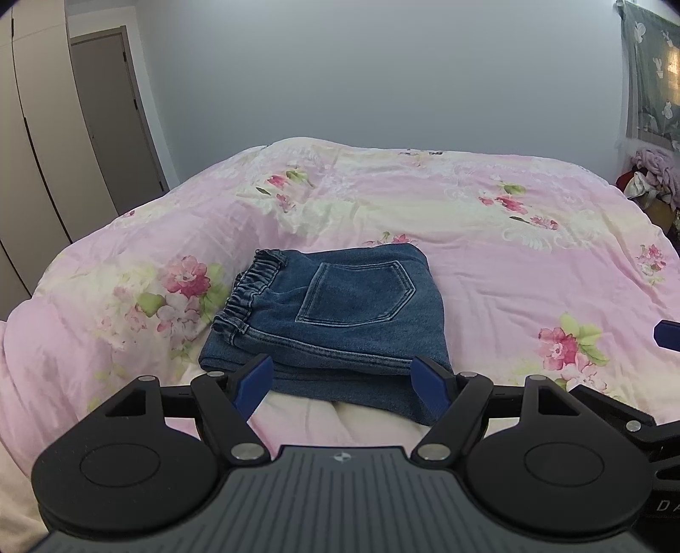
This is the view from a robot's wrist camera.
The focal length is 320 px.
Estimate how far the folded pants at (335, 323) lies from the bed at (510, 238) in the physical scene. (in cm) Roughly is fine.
Roughly 39 cm in a straight line.

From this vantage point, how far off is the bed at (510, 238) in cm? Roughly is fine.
About 54 cm.

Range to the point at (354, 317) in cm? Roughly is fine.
Approximately 39 cm.

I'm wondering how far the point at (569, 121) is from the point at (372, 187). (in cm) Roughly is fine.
Around 158 cm, point to point.

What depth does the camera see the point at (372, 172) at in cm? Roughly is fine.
About 86 cm from the camera.

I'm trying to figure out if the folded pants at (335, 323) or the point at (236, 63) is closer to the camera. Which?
The folded pants at (335, 323) is nearer.

